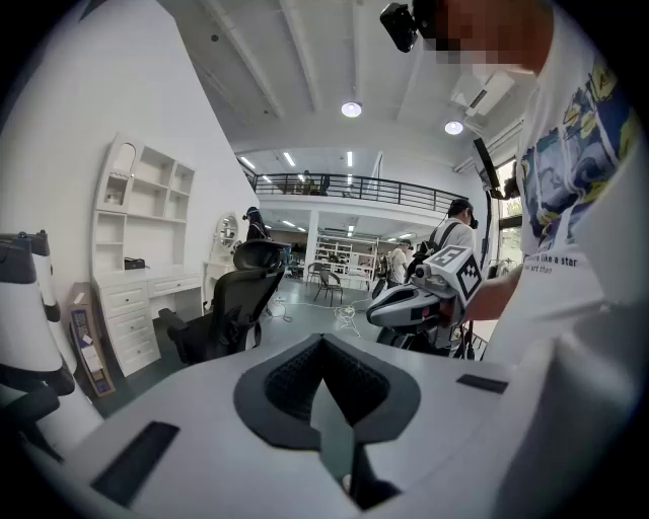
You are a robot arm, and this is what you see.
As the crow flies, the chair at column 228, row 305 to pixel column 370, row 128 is 6155 millimeters.
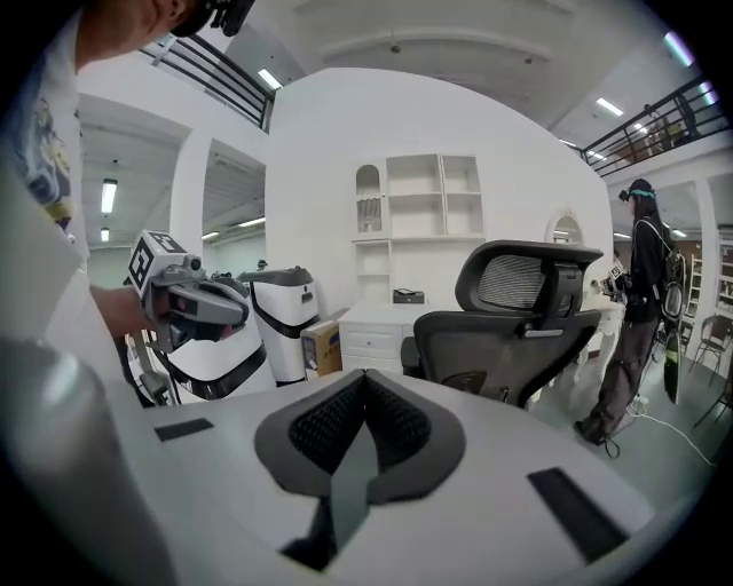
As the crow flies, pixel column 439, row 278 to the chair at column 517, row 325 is 1072 millimeters.
